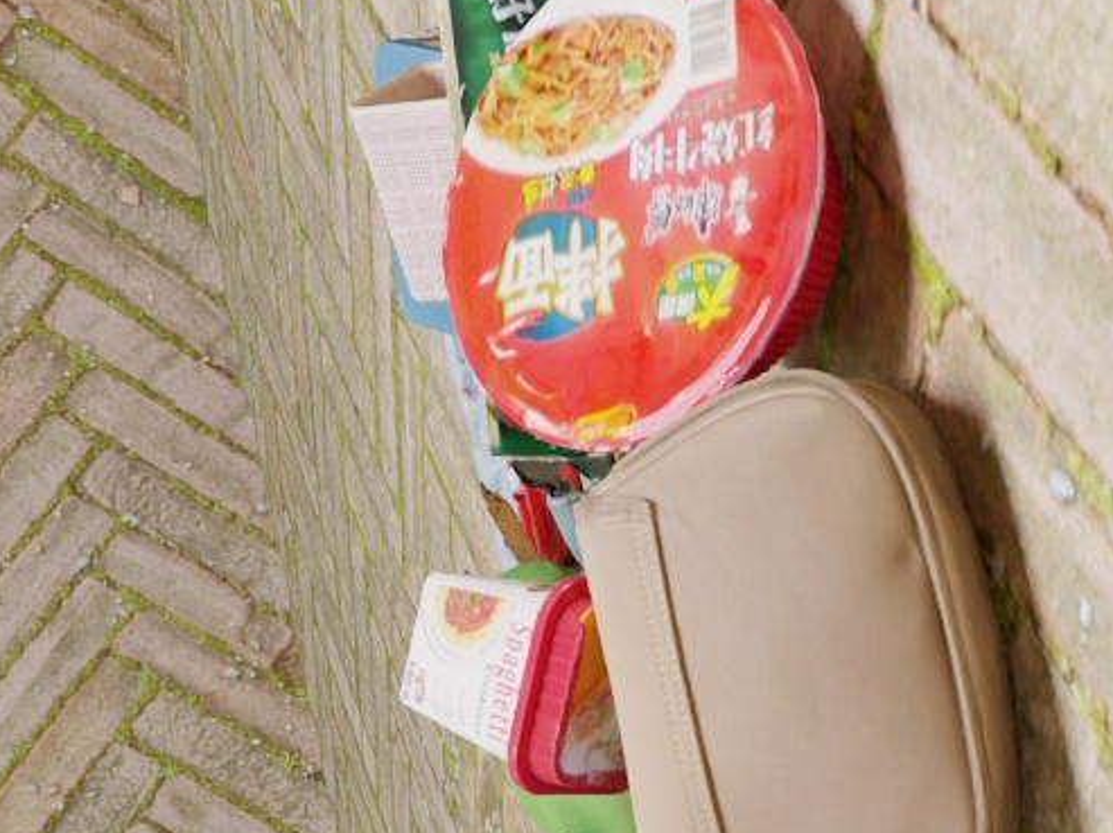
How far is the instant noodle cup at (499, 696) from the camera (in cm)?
111.1
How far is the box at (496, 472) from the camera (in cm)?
133.5
